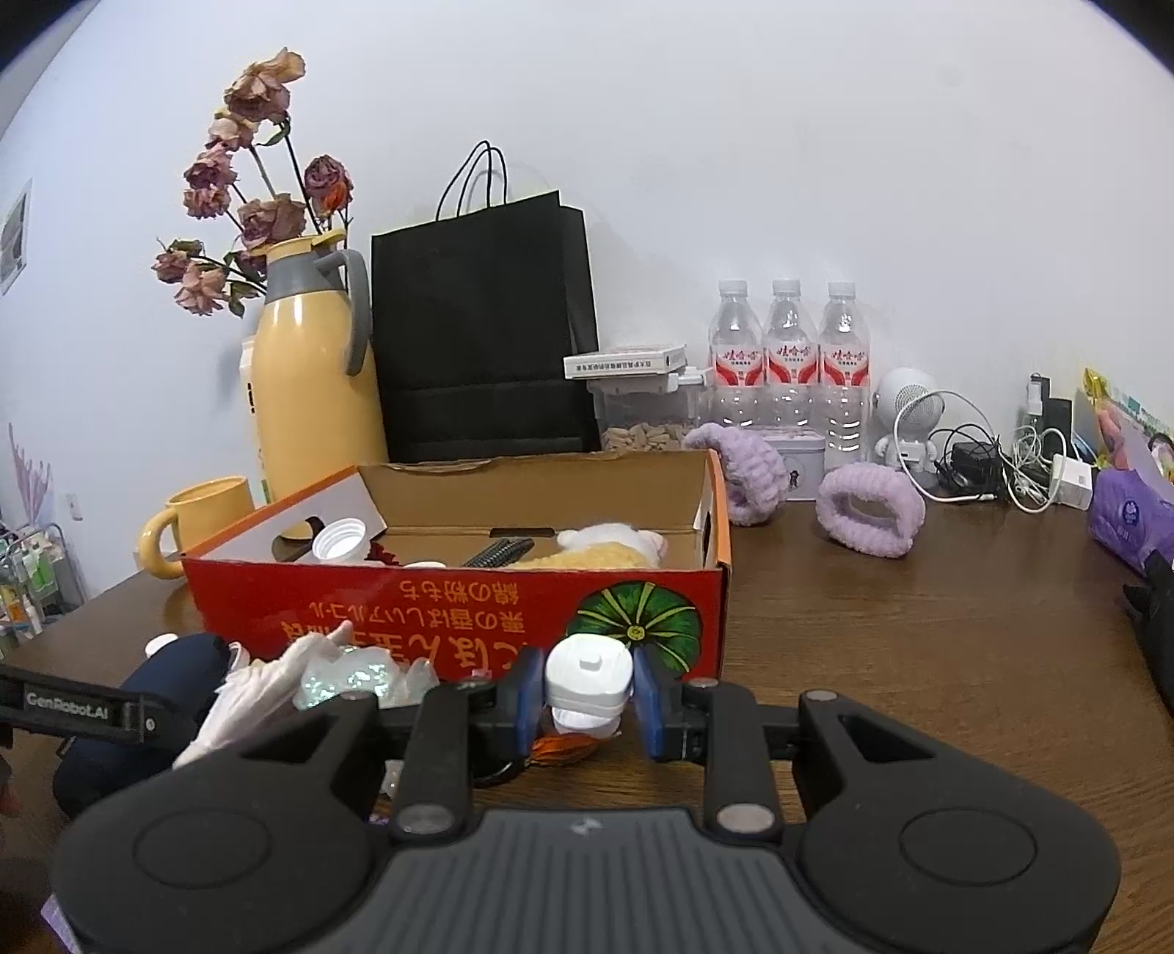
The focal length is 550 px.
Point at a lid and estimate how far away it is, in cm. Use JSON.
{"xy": [588, 667], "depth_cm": 12.2}
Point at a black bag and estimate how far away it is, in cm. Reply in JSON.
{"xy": [483, 299], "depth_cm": 54.1}
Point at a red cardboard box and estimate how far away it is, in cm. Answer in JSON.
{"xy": [263, 591], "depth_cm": 26.3}
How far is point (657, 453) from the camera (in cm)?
42.3
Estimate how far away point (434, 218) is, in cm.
61.7
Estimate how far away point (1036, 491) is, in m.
0.451
